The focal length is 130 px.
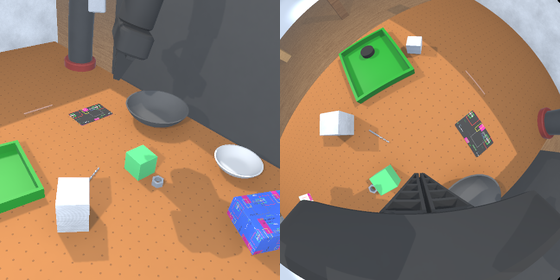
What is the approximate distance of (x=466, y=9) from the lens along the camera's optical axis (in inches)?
9.50

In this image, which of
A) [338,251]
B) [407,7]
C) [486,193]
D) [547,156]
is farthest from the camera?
[407,7]

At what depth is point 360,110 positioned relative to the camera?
0.254 m

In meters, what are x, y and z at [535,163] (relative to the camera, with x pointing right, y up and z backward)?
(0.664, -0.132, -0.511)

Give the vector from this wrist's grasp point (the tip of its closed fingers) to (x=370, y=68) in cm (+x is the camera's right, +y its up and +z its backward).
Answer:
(-11.1, 20.2, -14.2)

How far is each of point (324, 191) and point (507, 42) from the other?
2.270 ft

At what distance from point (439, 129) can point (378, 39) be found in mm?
281

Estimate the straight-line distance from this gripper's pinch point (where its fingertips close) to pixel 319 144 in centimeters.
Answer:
30.2

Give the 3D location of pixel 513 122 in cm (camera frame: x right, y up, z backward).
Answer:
(22.7, 4.1, -25.0)

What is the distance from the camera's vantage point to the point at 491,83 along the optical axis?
0.816 ft

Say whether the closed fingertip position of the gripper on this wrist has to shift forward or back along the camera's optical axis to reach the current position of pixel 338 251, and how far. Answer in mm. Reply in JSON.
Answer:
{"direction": "back", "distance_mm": 87}

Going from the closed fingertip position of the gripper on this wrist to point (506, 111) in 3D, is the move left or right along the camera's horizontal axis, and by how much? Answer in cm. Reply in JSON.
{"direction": "right", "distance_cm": 20.6}

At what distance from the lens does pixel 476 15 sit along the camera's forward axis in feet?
0.792

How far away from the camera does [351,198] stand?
0.260m

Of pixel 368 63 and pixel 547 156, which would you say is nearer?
pixel 368 63

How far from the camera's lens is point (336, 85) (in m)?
0.253

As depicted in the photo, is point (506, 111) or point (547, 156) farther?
point (547, 156)

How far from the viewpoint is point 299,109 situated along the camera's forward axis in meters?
0.256

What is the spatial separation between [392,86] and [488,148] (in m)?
0.247

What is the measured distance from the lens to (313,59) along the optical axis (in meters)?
1.039

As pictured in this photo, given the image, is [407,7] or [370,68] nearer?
[370,68]

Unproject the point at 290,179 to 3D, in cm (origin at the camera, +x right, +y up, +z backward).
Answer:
(-45.5, -14.5, -26.3)

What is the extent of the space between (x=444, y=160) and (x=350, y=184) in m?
0.222

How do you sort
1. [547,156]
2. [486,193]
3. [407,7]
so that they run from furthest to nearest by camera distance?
[407,7] > [547,156] > [486,193]

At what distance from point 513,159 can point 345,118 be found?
1.279 ft

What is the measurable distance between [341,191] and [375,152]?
0.147 m

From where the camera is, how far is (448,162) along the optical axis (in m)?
0.255
